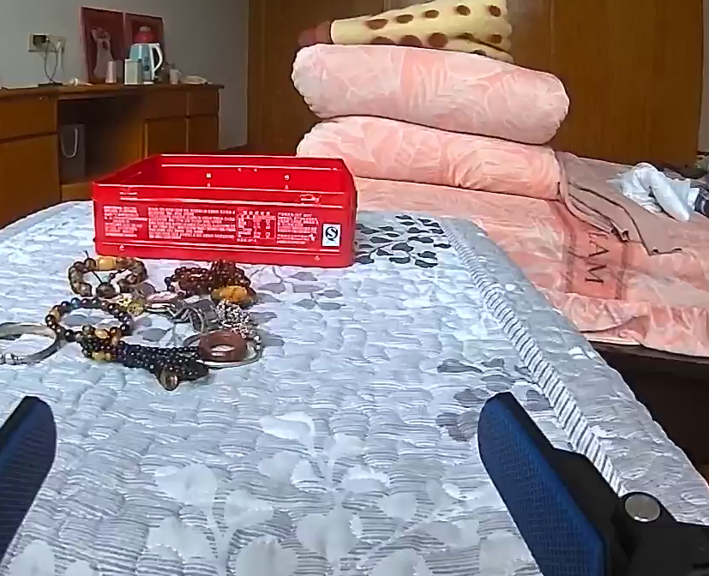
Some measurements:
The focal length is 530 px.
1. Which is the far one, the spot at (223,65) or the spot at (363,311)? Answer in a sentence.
For the spot at (223,65) versus the spot at (363,311), the deeper object is the spot at (223,65).
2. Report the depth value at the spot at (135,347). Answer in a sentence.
The spot at (135,347) is at a depth of 11.3 inches.
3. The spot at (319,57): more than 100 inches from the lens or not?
nope
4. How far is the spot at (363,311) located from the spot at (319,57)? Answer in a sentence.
The segment joining the spot at (363,311) and the spot at (319,57) has a length of 37.9 inches.
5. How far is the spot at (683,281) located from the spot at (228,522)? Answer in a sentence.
The segment joining the spot at (683,281) and the spot at (228,522) has a length of 38.9 inches.
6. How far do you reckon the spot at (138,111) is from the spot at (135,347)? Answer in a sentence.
The direct distance between the spot at (138,111) and the spot at (135,347) works out to 95.1 inches.
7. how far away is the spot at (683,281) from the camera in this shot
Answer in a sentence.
The distance from the camera to the spot at (683,281) is 34.7 inches.
